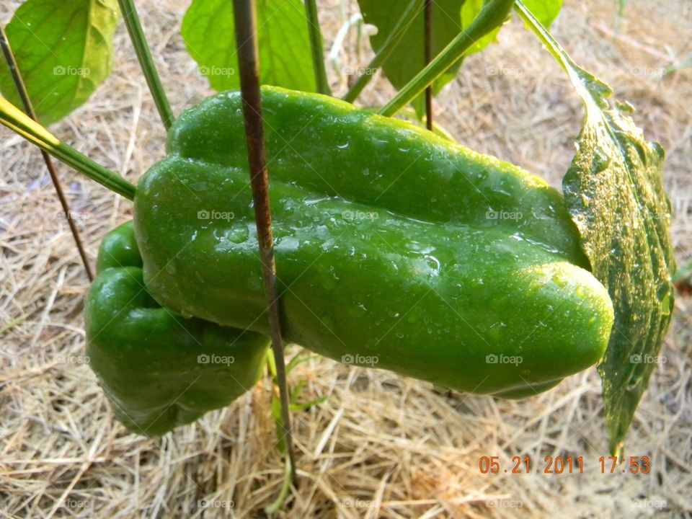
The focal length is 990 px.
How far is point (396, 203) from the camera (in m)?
0.268
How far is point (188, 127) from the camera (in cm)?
27.5
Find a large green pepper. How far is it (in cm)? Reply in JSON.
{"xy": [373, 246], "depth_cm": 25.9}
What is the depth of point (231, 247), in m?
0.264
